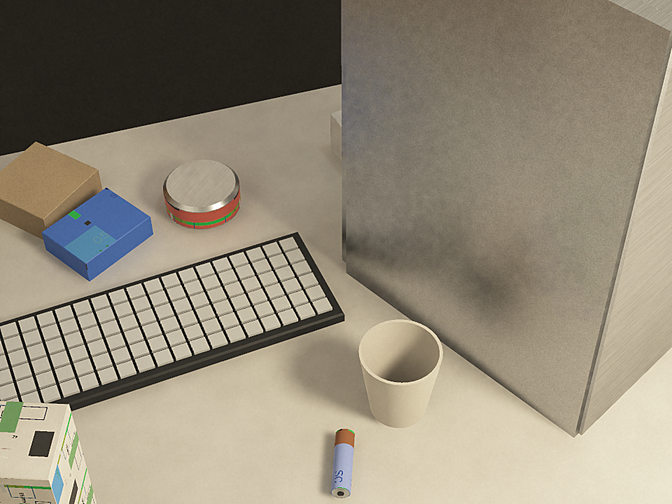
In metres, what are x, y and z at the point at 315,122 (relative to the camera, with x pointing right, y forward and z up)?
(-0.025, 1.467, 0.157)

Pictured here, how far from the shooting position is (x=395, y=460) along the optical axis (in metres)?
1.13

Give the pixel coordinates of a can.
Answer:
(201, 194)

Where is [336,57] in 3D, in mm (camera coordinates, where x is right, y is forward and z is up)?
(1, 1938, 313)

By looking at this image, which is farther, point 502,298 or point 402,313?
point 402,313

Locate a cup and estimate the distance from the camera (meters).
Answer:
(400, 363), 1.174 meters

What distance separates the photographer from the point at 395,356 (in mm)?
1169

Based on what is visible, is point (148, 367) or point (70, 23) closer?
point (148, 367)

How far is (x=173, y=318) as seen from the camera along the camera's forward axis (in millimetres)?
1232

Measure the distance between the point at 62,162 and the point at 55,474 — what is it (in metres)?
0.55

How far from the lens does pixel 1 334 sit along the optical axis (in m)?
1.22

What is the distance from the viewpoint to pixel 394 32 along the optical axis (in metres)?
1.02

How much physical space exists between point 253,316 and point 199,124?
33.1 cm

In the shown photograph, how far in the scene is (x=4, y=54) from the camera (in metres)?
1.74

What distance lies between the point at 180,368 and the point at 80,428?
0.11 m

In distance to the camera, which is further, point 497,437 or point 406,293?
point 406,293

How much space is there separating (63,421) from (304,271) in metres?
0.41

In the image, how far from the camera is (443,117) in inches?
40.64

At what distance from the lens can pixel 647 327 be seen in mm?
1124
